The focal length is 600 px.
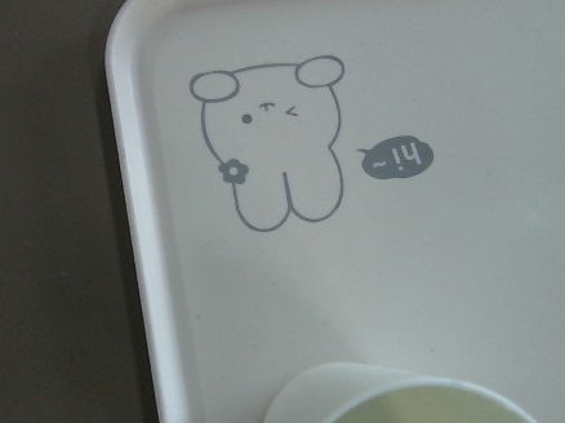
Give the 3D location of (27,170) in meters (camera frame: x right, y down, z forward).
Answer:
(-0.092, -0.015, 0.210)

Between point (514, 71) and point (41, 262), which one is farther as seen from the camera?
point (514, 71)

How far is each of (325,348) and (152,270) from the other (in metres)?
0.07

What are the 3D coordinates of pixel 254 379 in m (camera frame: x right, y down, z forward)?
(-0.010, 0.060, 0.217)

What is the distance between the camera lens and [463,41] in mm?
243

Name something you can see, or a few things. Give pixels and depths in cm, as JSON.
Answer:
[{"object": "bunny drawing", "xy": [270, 155], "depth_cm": 22.4}]

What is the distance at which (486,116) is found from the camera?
9.51 inches

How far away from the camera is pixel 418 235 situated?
23.3 cm

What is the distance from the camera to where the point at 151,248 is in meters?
0.21

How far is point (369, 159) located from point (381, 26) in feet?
0.17

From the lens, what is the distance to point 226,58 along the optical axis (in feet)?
0.74

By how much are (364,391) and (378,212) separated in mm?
66

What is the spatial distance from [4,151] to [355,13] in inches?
5.62

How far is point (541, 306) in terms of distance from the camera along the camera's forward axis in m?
0.24

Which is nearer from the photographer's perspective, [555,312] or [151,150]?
[151,150]

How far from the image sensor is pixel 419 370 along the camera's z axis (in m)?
0.23

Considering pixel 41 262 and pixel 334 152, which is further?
pixel 334 152

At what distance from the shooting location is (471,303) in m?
0.23
